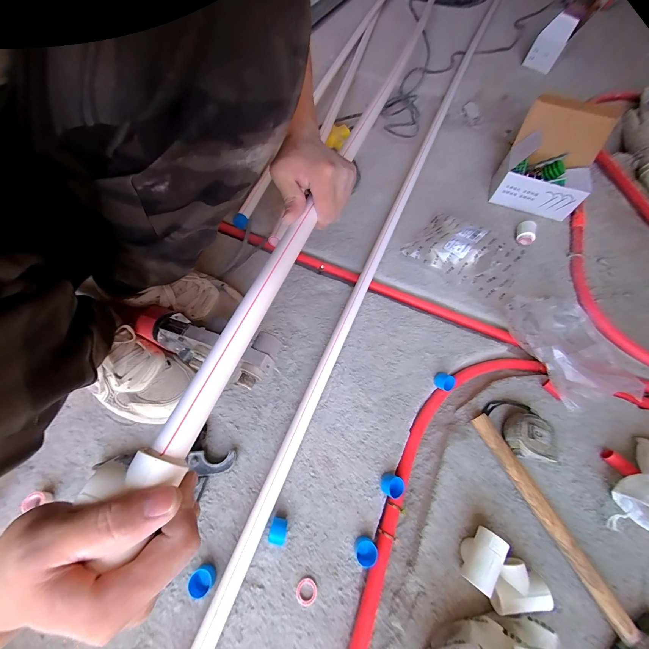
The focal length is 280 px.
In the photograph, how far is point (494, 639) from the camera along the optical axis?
31.7 cm

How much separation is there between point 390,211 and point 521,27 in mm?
1031

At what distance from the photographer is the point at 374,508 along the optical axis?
40.1 cm

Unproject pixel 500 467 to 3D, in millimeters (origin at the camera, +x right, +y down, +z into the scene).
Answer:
(271, 221, 433)

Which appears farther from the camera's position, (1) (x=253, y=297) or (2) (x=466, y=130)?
(2) (x=466, y=130)

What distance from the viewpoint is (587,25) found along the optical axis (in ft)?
2.895

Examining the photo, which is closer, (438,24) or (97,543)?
(97,543)

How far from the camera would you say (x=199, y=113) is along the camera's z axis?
177 millimetres

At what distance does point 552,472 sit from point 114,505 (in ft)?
1.833

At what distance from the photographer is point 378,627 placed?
0.350m

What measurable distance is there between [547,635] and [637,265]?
29.71 inches

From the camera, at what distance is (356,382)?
0.483 metres

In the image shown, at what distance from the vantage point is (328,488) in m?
0.408

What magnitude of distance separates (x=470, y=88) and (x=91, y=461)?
1356 millimetres

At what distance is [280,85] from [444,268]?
17.90 inches

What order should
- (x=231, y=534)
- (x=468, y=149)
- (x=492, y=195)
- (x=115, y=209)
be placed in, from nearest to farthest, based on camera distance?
(x=115, y=209) < (x=231, y=534) < (x=492, y=195) < (x=468, y=149)

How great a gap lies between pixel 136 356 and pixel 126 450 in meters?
0.143

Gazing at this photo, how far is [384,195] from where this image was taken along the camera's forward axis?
0.684 m

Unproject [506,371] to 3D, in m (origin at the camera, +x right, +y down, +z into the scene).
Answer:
(0.339, 0.087, 0.525)

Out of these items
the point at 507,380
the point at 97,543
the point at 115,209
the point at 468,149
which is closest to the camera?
the point at 97,543

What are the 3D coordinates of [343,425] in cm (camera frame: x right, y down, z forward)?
(3.1, 16.2, 45.0)

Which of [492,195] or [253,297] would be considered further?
[492,195]

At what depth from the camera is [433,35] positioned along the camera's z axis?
1037 mm
